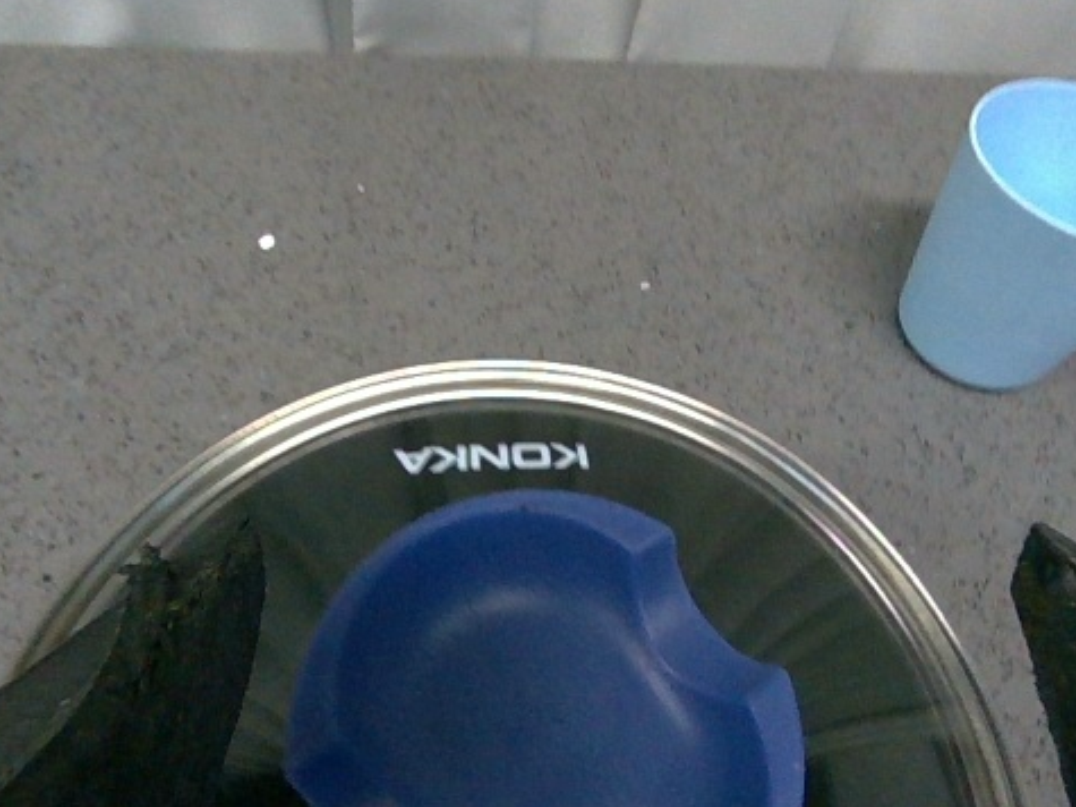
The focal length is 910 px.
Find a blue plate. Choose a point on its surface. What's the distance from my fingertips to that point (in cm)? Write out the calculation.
Where the fingertips would meet: at (640, 552), depth: about 10.2 cm
Blue plate: at (528, 735), depth: about 10.5 cm
Forward = object depth - fingertip depth = 10.5 - 10.2 = 0.3 cm
Right of the fingertips: about -1.3 cm
Down from the fingertips: about 2.2 cm
Total distance = sqrt(forward^2 + right^2 + down^2) = sqrt(0.3^2 + (-1.3)^2 + 2.2^2) = 2.6 cm
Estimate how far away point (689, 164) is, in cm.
37.7
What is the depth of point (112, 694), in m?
0.071
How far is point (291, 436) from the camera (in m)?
0.169
